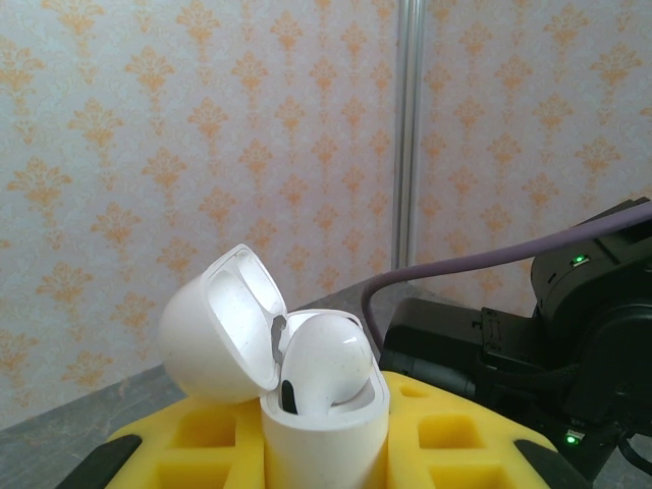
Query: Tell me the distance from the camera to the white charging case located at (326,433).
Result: 5.7 cm
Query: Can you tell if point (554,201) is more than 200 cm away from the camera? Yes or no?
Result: no
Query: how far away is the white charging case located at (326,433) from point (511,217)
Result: 73.7 cm
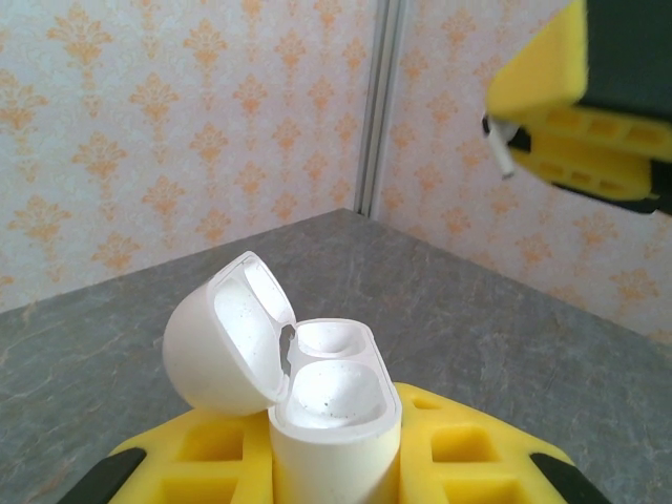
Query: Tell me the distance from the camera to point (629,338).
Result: 52.4 cm
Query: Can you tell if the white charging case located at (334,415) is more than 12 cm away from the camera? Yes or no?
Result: no
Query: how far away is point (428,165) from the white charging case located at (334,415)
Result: 73.3 cm
